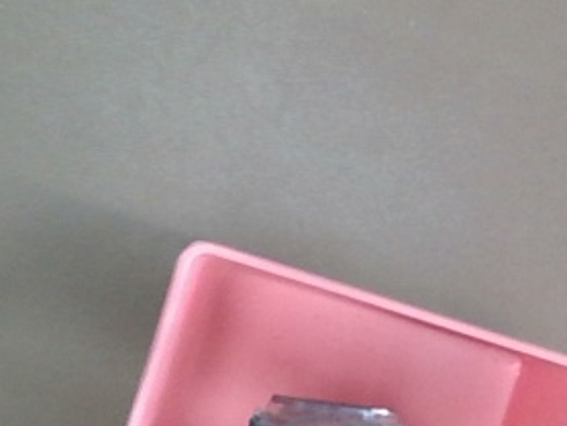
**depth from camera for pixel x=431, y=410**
It's roughly 30.9 centimeters from the lens.

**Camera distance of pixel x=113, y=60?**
Roughly 31.2 centimeters from the viewpoint.

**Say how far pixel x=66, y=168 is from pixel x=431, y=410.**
approx 17.1 centimeters

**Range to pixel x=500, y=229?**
Roughly 31.0 centimeters from the viewpoint.

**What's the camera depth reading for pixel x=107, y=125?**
Around 31.2 centimeters.

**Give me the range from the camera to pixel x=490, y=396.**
Close to 30.9 centimeters.

